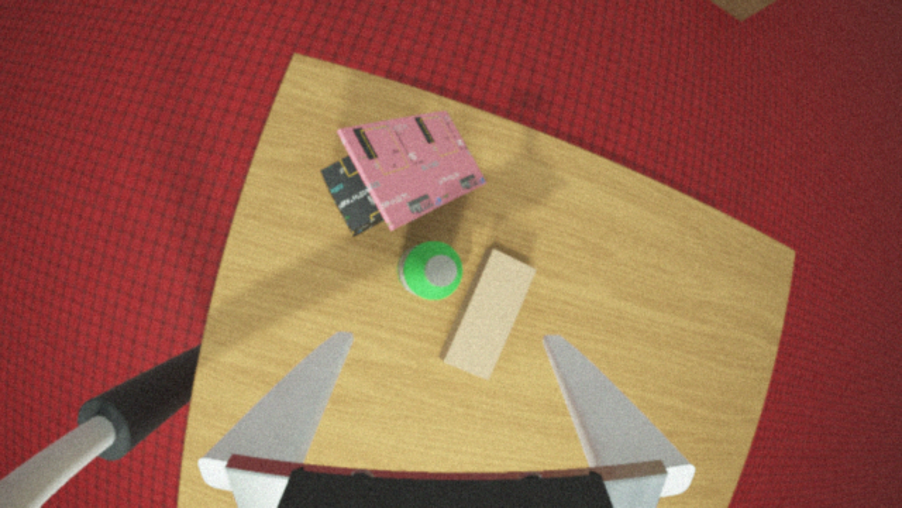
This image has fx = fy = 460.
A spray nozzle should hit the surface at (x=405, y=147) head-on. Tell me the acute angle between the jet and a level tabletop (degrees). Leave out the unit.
47
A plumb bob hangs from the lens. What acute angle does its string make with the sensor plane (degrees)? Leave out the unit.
78
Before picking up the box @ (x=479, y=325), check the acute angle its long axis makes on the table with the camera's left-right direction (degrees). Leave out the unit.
66
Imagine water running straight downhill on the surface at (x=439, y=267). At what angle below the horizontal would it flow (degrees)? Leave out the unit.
0
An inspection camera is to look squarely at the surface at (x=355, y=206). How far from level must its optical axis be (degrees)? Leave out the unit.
90
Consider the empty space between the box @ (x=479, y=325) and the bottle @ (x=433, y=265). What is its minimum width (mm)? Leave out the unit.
34
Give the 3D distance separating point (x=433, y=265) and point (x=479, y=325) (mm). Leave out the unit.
144
